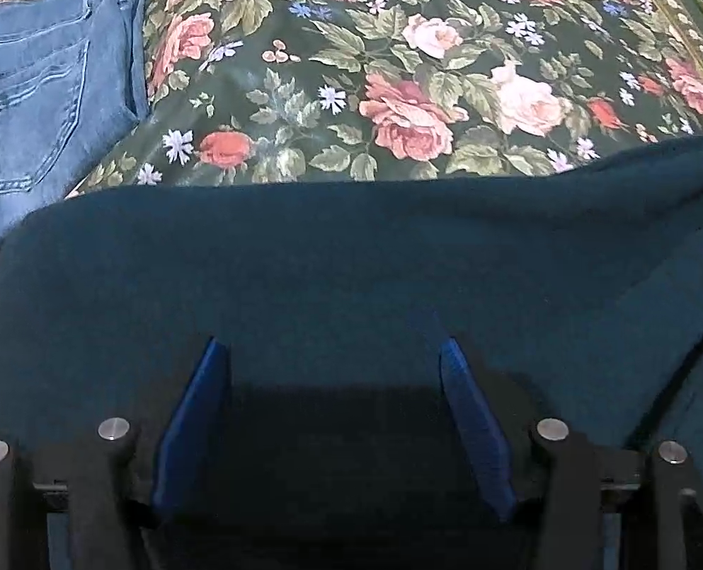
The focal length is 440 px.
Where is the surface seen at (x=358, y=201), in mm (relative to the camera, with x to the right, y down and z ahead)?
(2, -27, 141)

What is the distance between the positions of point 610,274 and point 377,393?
3.71 inches

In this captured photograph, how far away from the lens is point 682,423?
11.5 centimetres

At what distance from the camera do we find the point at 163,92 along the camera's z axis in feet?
0.66

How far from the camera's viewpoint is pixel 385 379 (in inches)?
4.82

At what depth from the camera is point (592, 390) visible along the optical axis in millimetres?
123

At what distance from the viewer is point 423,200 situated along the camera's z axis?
142mm

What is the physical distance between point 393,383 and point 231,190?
0.276ft

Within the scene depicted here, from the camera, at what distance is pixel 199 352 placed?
0.10 m

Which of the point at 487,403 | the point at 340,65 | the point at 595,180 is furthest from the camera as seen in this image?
the point at 340,65

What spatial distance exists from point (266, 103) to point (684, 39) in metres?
0.36

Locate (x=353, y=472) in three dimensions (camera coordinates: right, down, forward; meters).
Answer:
(0.001, 0.052, 0.113)

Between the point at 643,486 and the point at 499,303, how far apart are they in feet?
0.25

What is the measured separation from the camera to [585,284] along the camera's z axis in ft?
0.45

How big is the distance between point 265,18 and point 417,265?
162mm

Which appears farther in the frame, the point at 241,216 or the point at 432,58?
the point at 432,58

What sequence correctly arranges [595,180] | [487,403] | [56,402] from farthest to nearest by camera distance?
[595,180], [56,402], [487,403]

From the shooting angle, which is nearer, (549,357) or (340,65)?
(549,357)

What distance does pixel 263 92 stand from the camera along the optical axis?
181mm

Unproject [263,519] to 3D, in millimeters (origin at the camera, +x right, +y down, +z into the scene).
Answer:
(-23, 66, 107)

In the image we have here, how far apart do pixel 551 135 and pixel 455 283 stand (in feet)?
0.40

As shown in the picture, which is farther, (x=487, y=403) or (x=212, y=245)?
(x=212, y=245)

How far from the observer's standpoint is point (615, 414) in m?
0.12
